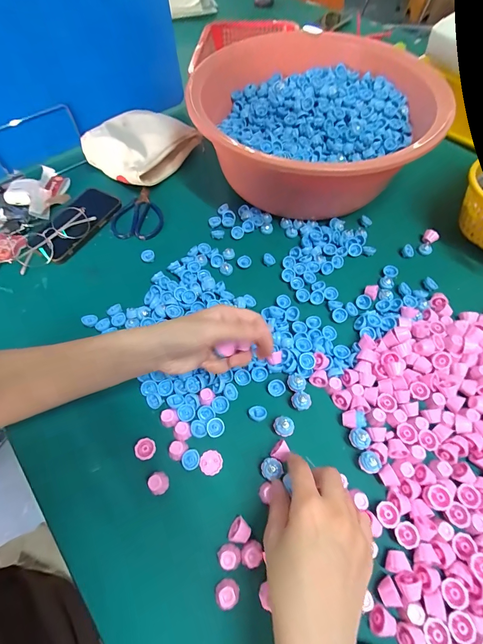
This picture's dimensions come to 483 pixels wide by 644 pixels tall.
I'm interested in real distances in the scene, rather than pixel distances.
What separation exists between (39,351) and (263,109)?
1.685 feet

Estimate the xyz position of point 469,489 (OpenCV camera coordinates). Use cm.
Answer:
(22.2, 16.3, 30.2)

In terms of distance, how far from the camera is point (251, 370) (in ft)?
1.202

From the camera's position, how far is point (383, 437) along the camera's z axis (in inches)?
12.80

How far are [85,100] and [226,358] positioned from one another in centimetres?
71.0

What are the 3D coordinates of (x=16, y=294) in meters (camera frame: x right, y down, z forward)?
(-0.320, -0.039, 0.441)

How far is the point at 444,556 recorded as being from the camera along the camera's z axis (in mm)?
276

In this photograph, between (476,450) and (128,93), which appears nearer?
(476,450)

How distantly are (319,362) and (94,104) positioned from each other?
750 mm

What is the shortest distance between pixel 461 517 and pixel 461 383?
0.448 ft

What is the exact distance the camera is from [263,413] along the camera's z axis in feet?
1.134

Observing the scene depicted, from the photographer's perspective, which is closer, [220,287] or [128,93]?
[220,287]

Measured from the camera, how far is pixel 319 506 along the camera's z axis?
0.747 ft

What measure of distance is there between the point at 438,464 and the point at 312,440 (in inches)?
4.97

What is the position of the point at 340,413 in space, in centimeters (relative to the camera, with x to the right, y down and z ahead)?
(11.1, 10.3, 34.9)

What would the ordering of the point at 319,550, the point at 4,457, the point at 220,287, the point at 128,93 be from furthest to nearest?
the point at 4,457 > the point at 128,93 > the point at 220,287 > the point at 319,550

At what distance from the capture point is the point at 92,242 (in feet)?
1.585

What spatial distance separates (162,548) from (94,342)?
0.700 ft

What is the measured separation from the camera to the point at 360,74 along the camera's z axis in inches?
20.98

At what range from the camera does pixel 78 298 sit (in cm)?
47.0

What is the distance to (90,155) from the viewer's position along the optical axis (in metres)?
0.522

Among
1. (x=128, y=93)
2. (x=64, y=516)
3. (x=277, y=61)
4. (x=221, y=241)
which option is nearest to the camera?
(x=64, y=516)

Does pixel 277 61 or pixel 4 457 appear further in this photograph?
pixel 4 457
